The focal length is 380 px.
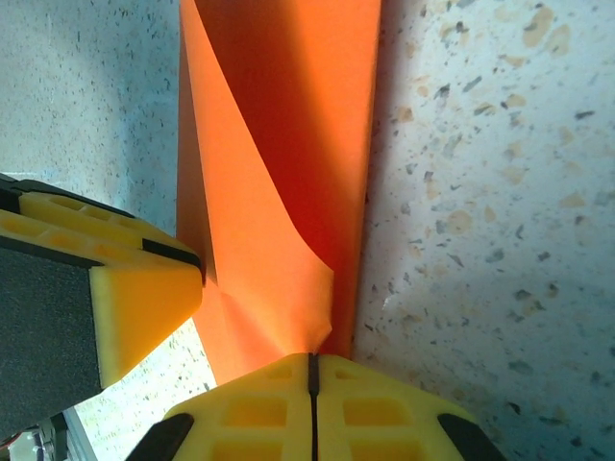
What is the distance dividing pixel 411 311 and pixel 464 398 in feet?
0.065

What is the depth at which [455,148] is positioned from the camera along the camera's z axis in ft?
0.233

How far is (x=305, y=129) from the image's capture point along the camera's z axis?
0.087m

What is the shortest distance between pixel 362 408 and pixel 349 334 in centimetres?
2.3

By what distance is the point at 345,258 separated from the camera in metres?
0.086

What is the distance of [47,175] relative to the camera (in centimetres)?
29.1

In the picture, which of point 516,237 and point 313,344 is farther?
point 313,344

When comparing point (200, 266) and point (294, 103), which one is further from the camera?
point (200, 266)

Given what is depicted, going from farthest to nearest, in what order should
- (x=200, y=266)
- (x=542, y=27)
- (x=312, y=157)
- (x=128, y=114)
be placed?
(x=128, y=114) > (x=200, y=266) > (x=312, y=157) > (x=542, y=27)

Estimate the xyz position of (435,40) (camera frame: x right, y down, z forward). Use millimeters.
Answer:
(24, -37, 71)

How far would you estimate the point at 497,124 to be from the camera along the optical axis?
6.5 cm

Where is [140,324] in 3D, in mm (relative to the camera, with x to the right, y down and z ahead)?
(-47, 25, 105)

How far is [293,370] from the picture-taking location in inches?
3.12

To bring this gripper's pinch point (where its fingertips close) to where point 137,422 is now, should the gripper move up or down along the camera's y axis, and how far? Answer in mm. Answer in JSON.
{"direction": "down", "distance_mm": 75}

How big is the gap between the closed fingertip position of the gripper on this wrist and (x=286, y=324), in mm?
14

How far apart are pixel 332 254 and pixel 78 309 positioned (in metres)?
0.065

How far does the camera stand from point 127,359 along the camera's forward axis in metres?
0.103

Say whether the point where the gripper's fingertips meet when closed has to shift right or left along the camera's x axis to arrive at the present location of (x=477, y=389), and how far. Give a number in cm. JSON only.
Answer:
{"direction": "right", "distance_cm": 3.2}

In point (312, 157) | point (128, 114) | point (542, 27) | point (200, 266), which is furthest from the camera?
point (128, 114)

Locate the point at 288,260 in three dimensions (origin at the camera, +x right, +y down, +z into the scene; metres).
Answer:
(-0.005, 0.006, 0.090)

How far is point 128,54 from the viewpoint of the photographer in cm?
16.4

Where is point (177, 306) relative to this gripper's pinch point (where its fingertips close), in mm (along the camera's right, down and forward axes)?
(-43, -12, 25)

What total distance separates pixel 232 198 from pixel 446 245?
5.5 cm

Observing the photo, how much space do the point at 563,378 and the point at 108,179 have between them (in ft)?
0.690

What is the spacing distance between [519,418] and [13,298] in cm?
11.1

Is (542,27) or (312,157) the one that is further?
(312,157)

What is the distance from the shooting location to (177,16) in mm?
133
